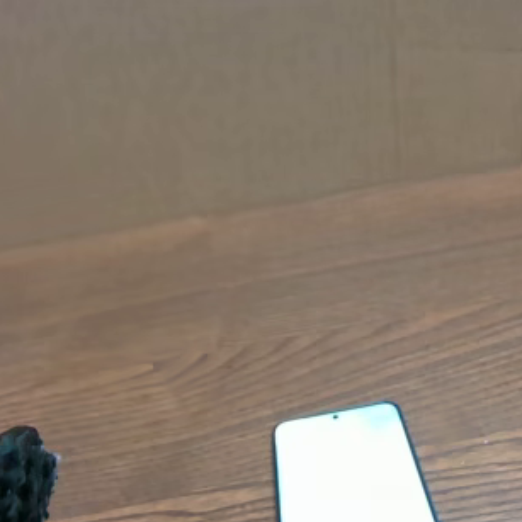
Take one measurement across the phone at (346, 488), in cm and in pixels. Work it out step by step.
Actual size ≈ 7.5 cm
Opposite edges: (278, 493), (424, 484)
Apparent size = √((424 - 278)² + (493 - 484)²) = 146 px
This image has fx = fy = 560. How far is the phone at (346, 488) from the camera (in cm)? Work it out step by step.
Distance from the camera = focal length × actual size / apparent size = 560 × 7.5 / 146 = 28.8 cm
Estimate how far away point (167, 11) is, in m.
0.530
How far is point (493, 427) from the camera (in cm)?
31.1
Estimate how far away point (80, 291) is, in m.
0.510
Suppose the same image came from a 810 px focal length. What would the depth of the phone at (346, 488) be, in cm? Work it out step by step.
Distance from the camera = focal length × actual size / apparent size = 810 × 7.5 / 146 = 41.6 cm
